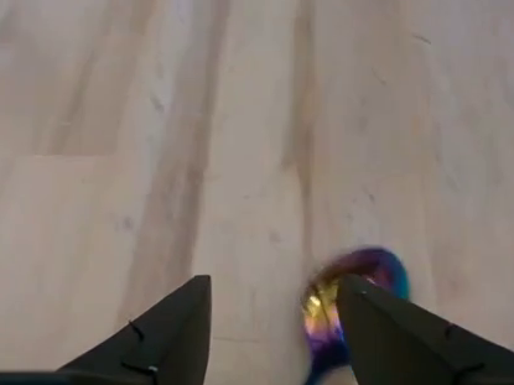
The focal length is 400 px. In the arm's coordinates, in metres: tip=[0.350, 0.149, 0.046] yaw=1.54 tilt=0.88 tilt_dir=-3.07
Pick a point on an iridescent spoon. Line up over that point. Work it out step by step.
Iridescent spoon: at (372, 263)
Spot straight below the gripper: (278, 329)
Error right in the picture ≈ 0.037 m
Error up in the picture ≈ 0.024 m
Picture right, in the arm's axes = (cos(yaw), sin(yaw)) = (cos(1.54), sin(1.54)) = (0.031, 1.000)
Picture up, in the arm's axes = (-sin(yaw), cos(yaw)) = (-1.000, 0.031)
Move = error right × picture right + error up × picture up = 0.037 × (0.031, 1.000) + 0.024 × (-1.000, 0.031) = (-0.023, 0.038) m
Target = tip + move = (0.350, 0.149) + (-0.023, 0.038) = (0.327, 0.187) m
Length of the move = √((-0.023)² + 0.038²) = 0.044 m
Lined up already (within 0.02 m)? 0.044 ≥ 0.02, so no
